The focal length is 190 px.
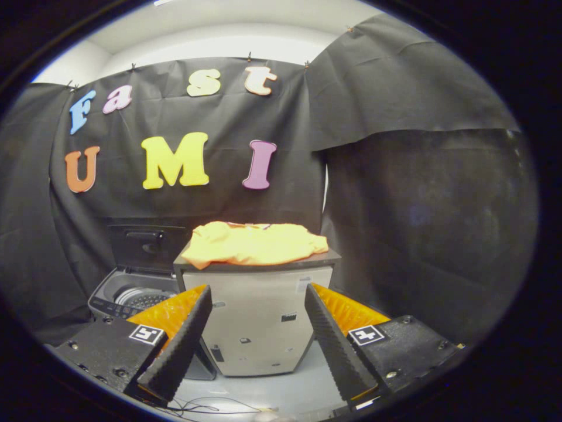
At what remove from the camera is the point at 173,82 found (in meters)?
0.67

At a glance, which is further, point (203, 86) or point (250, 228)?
point (203, 86)

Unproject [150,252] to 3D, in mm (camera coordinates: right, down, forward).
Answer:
(-492, 184, 577)

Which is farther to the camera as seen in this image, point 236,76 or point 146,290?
point 236,76

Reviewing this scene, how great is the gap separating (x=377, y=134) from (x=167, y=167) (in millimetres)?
959

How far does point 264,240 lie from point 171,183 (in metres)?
0.67

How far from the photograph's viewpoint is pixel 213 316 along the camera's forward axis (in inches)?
15.98

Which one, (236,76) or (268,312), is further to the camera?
(236,76)

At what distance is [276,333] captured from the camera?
0.47 m

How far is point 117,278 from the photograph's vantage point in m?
0.51

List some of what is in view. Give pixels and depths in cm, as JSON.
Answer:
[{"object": "open grey top-loading washing machine", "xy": [134, 296], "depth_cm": 53.5}, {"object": "crumpled yellow cloth shirt", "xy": [254, 243], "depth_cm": 45.1}, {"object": "pale dark-topped cabinet", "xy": [257, 328], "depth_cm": 44.9}]

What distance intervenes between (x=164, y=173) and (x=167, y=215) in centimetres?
25.9

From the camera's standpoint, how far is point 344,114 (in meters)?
0.66

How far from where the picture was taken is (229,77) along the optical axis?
770 mm

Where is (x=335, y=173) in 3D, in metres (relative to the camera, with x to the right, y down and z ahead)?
(0.271, -0.214, 0.895)

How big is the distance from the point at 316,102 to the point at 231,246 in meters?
0.94

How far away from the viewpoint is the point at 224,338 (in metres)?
0.44

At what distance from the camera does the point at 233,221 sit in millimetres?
1012
